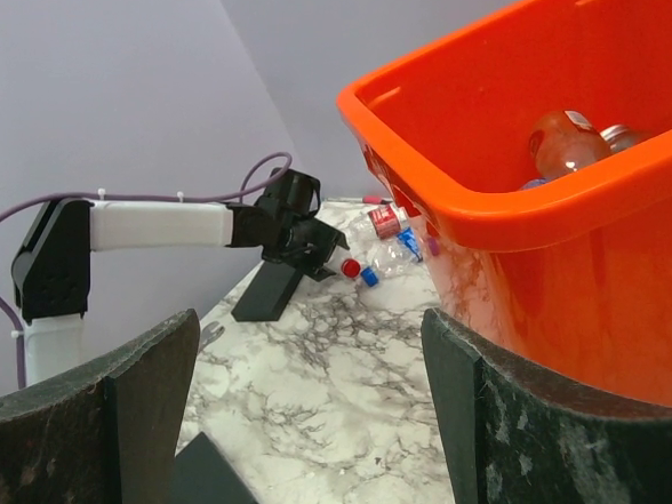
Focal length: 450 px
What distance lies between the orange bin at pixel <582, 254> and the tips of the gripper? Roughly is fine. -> Estimated at 13 centimetres.
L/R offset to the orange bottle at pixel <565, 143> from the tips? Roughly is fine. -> 22 centimetres to the right, approximately.
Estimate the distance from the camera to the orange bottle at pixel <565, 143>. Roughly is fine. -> Estimated at 39 centimetres.
